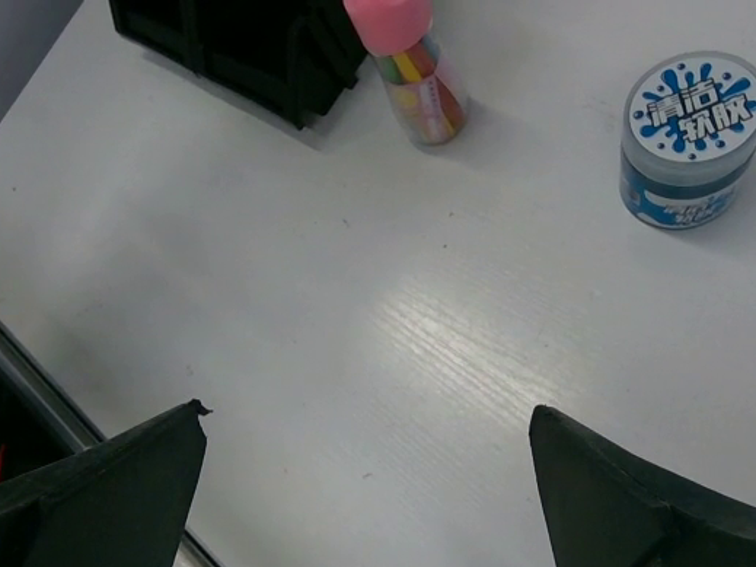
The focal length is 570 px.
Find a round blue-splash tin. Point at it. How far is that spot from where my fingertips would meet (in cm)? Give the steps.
Where the fingertips would meet: pixel (364, 419), depth: about 14.9 cm
Round blue-splash tin: pixel (697, 112), depth: about 27.1 cm
Ahead = object depth - fingertip depth = 27.1 - 14.9 = 12.2 cm
Right of the fingertips: about 15.4 cm
Down from the fingertips: about -13.1 cm
Distance = sqrt(ahead^2 + right^2 + down^2) = sqrt(12.2^2 + 15.4^2 + (-13.1)^2) = 23.6 cm
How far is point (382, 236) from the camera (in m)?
0.395
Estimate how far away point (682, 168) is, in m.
0.271
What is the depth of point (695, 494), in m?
0.087
